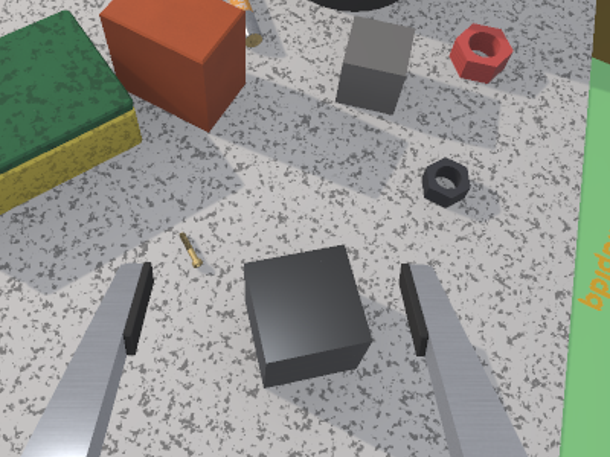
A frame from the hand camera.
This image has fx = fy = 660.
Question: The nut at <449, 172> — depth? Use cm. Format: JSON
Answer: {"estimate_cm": 31.4}

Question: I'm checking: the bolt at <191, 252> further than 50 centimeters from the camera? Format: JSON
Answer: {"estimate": false}

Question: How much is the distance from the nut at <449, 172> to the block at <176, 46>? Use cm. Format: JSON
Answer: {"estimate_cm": 13.7}

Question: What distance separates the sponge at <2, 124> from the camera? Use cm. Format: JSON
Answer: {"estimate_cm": 27.4}

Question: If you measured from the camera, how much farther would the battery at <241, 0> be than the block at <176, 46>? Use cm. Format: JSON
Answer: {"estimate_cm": 6.9}

